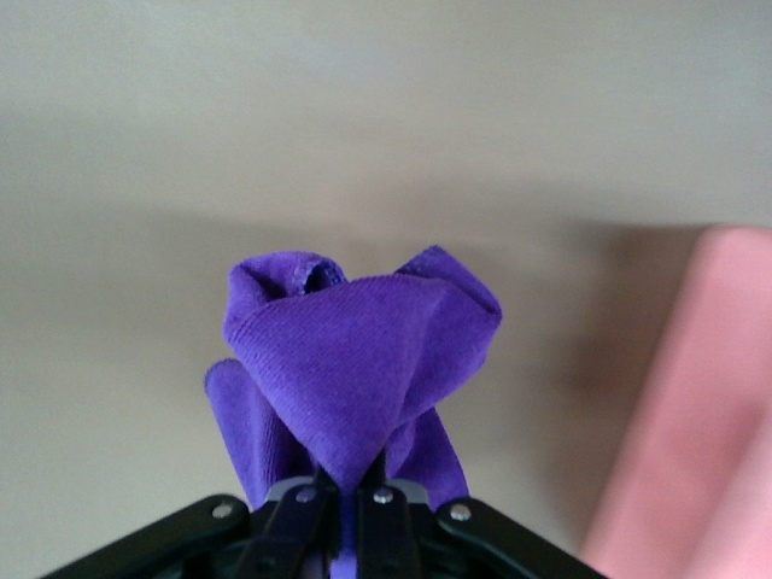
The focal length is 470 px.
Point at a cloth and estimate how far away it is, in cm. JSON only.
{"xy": [339, 374], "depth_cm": 13.3}
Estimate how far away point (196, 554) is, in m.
0.099
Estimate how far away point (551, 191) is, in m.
0.267
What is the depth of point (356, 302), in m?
0.152
